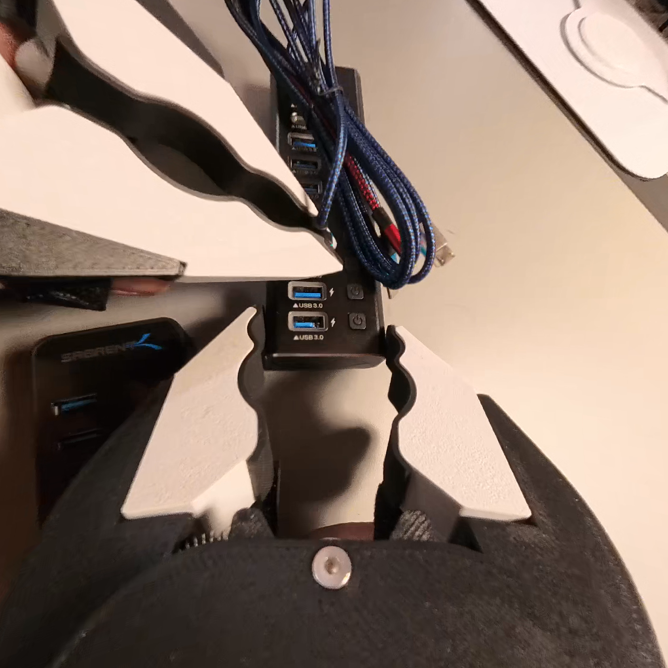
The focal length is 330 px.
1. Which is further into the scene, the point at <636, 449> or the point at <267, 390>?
point at <636, 449>
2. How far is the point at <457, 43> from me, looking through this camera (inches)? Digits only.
10
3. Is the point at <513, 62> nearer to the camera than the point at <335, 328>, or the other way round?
point at <335, 328>
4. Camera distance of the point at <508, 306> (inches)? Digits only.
7
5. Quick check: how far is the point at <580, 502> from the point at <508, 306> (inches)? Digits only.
6
